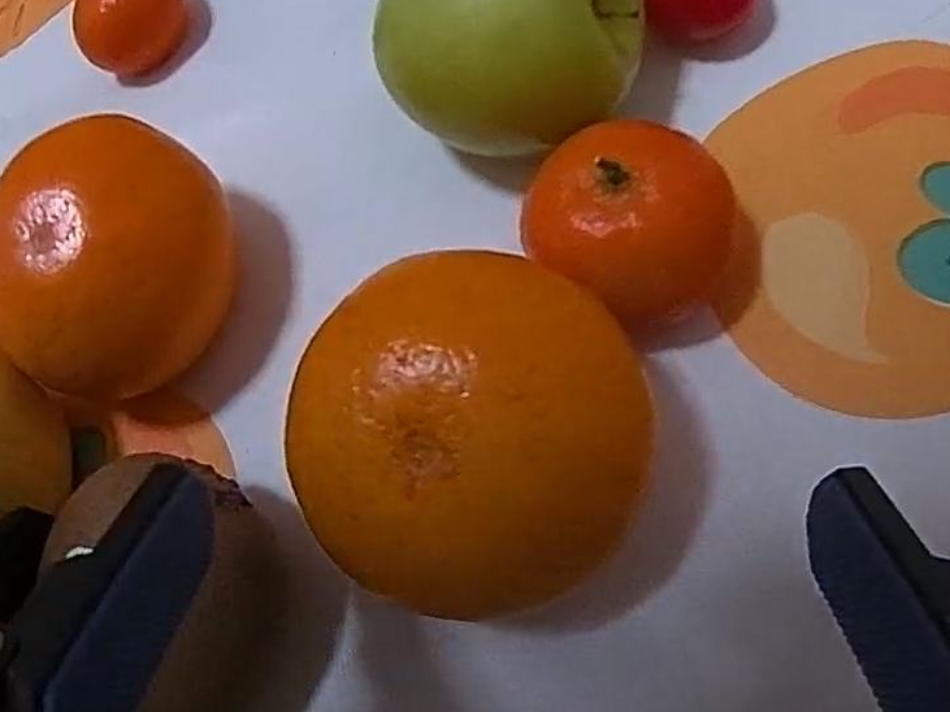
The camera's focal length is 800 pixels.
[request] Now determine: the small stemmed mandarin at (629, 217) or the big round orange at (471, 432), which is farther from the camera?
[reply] the small stemmed mandarin
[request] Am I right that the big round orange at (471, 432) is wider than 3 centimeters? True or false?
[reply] true
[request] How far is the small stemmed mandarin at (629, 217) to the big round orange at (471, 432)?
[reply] 1.8 inches
